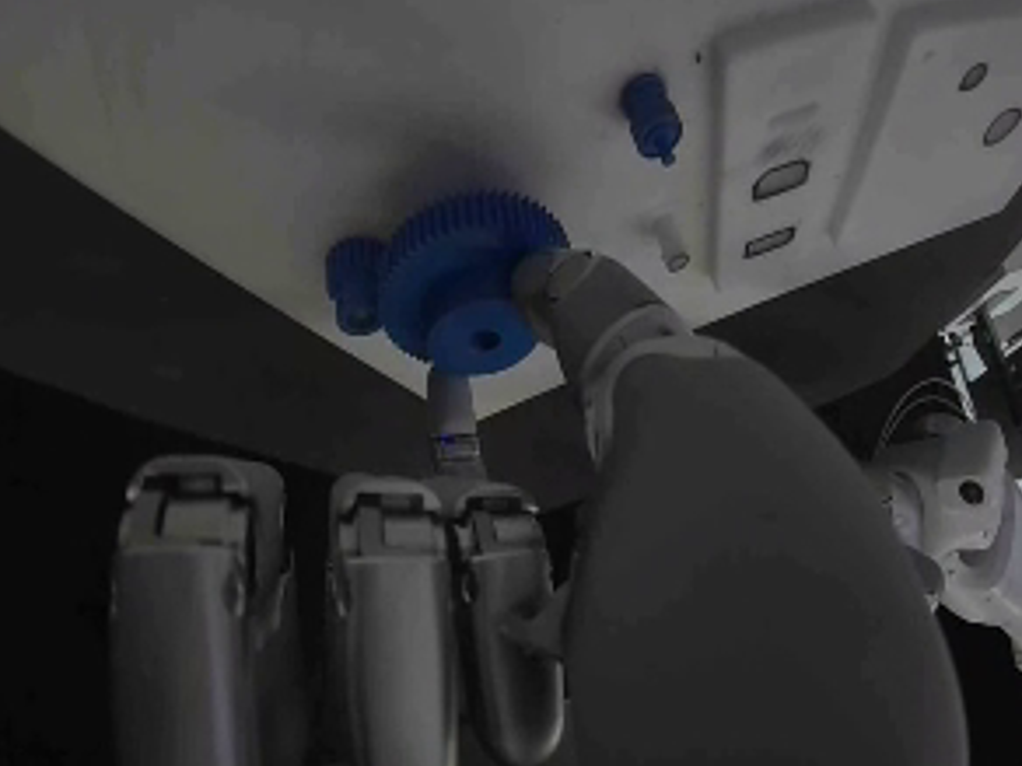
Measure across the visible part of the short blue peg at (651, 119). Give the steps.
Physical span ≈ 2.3 cm
Edge pixels: (633, 75), (670, 162)
Apparent span = √((670 - 633)² + (162 - 75)²) = 95 px
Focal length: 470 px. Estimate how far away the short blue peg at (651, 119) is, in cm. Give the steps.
Depth = focal length · physical span / apparent span = 470 · 2.3 / 95 = 11.4 cm
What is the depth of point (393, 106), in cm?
10.4
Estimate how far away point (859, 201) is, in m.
0.18
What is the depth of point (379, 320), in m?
0.14
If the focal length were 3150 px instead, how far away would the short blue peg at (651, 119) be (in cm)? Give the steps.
Depth = focal length · physical span / apparent span = 3150 · 2.3 / 95 = 76.3 cm
